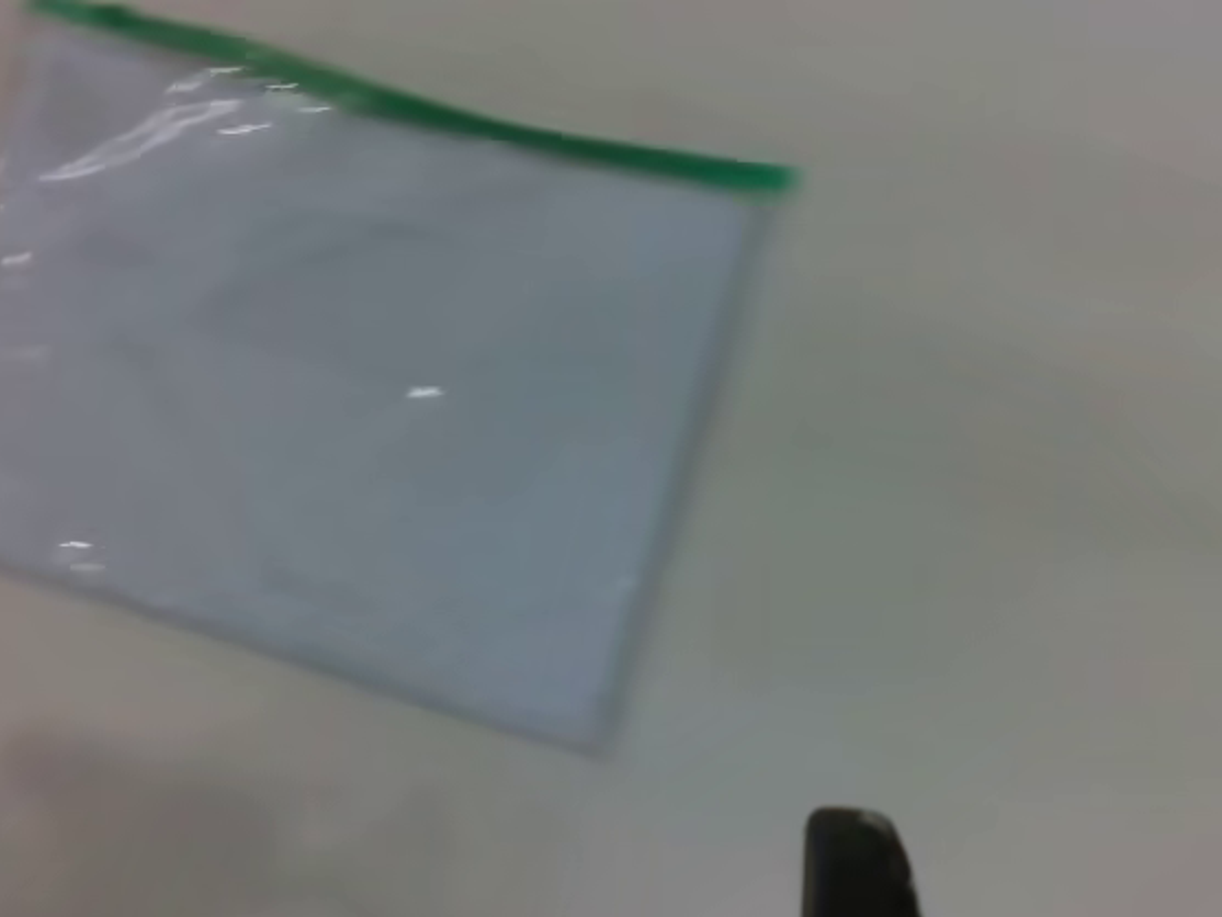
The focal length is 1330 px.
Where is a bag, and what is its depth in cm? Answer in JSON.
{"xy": [369, 417], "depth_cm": 50.4}
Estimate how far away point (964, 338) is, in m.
0.482
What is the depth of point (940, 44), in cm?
52.9
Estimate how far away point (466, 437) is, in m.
0.497
